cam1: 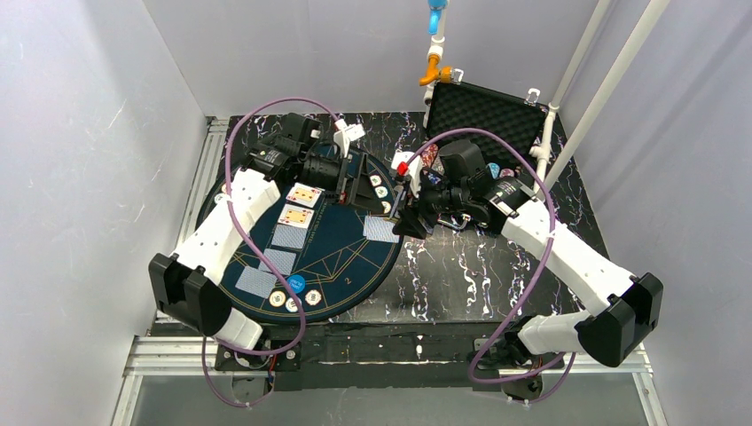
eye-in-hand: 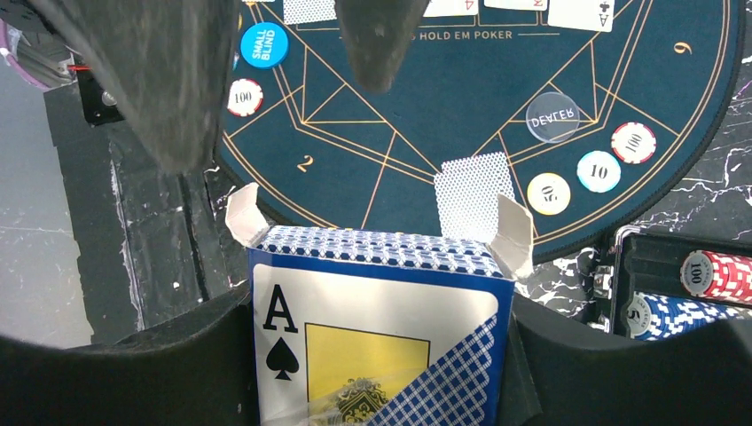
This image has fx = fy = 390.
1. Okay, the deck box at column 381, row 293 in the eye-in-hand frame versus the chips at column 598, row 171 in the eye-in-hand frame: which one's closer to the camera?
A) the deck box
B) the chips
A) the deck box
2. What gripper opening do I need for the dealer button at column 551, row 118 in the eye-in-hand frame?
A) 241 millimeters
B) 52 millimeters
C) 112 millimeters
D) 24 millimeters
B) 52 millimeters
